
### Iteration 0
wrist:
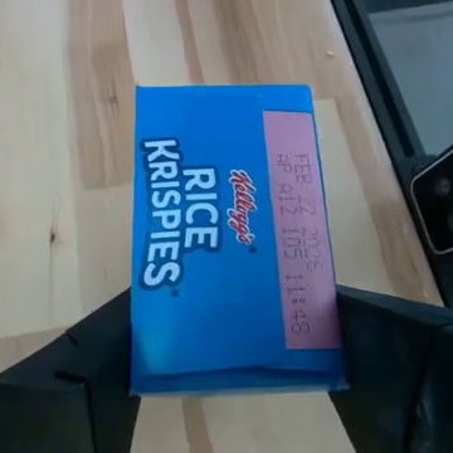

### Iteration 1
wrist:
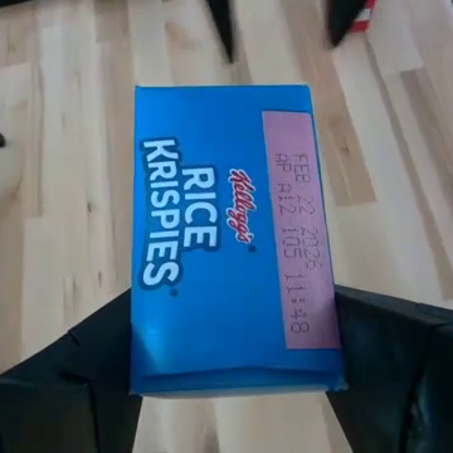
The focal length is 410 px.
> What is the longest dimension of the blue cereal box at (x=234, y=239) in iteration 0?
0.070m
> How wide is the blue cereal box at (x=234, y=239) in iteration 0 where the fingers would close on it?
0.042m
